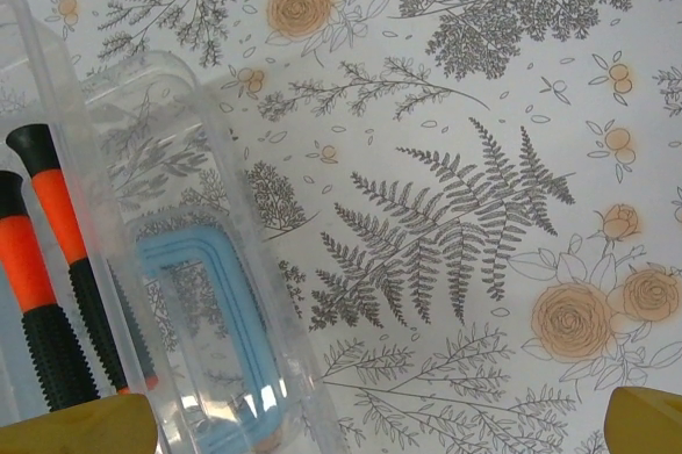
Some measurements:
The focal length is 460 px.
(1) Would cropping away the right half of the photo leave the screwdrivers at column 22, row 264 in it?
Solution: Yes
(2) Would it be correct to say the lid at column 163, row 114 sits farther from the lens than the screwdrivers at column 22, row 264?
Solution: Yes
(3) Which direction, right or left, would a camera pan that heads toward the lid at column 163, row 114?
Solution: Left
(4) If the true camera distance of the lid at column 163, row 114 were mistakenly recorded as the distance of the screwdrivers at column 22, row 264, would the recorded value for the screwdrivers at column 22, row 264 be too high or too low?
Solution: Too high
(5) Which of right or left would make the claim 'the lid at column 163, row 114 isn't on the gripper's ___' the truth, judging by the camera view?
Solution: Right
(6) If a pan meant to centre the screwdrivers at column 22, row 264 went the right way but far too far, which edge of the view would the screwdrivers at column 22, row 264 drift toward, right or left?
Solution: Right
